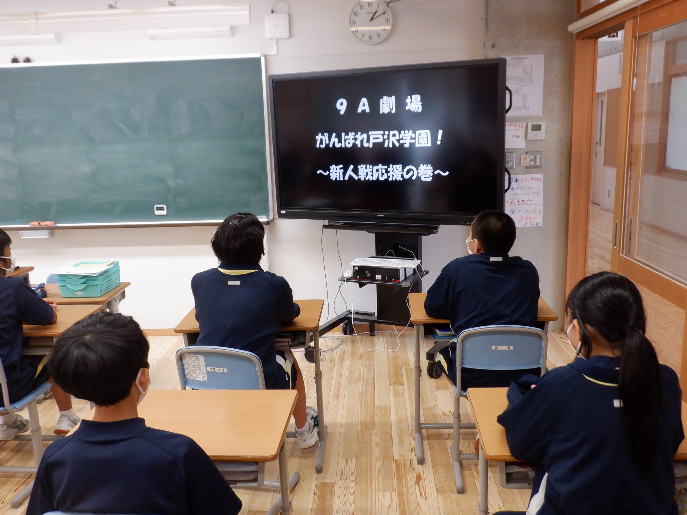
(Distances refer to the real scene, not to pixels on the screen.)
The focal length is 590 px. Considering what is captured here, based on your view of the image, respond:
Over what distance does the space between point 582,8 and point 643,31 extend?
97 cm

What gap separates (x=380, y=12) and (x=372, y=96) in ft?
2.30

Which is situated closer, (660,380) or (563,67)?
(660,380)

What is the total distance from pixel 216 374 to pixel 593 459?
1.47m

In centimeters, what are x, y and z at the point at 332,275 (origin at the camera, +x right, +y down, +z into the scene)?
(-9, 14, 470)

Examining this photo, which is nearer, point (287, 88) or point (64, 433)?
point (64, 433)

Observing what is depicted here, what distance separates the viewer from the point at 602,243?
19.2ft

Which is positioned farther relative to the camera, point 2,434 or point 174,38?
point 174,38

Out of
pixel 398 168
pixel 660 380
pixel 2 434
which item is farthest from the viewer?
pixel 398 168

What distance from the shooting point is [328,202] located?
426 centimetres

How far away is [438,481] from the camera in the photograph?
8.86 feet

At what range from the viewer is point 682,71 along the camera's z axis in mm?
2830

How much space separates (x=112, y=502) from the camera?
4.10ft

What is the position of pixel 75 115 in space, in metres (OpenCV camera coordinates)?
(-1.99, -1.05, 4.42)

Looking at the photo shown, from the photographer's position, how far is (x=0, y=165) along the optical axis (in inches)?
178

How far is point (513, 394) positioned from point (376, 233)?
110 inches

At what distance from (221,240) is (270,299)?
31 centimetres

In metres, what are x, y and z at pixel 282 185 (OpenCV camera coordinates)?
(-0.44, -0.53, 4.36)

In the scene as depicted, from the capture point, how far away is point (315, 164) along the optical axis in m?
4.23

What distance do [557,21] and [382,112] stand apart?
141 cm

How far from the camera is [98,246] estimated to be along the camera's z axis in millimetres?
4688

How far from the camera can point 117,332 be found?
4.33ft

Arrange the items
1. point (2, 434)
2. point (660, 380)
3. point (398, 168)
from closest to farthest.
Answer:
1. point (660, 380)
2. point (2, 434)
3. point (398, 168)
